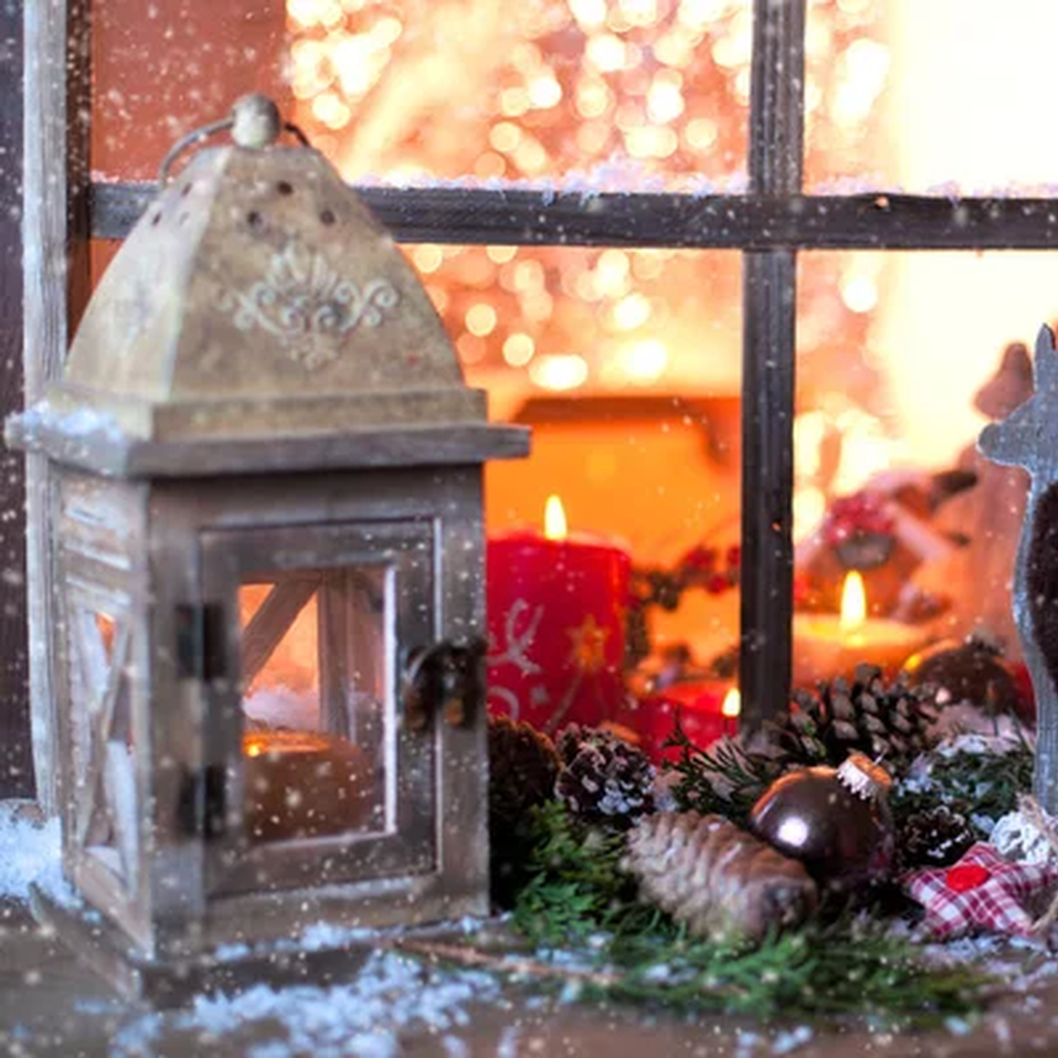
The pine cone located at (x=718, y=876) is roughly 5 centimeters across.
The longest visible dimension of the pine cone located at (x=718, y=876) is 8 centimeters.
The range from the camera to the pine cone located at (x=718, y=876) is 130 centimeters.
